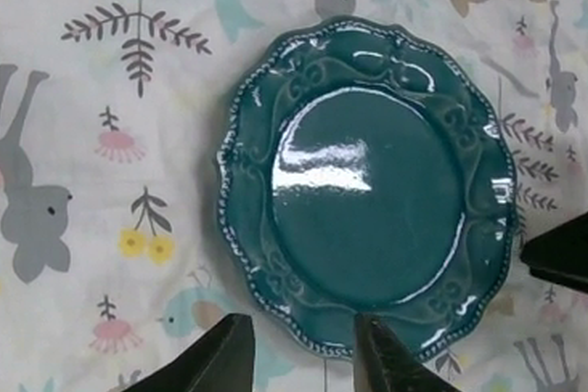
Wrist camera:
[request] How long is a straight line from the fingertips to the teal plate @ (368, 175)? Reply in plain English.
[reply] Distance from the fingertips to the teal plate: 24.3 cm.
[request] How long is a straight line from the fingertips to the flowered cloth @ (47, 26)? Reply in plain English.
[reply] Distance from the fingertips to the flowered cloth: 24.4 cm.
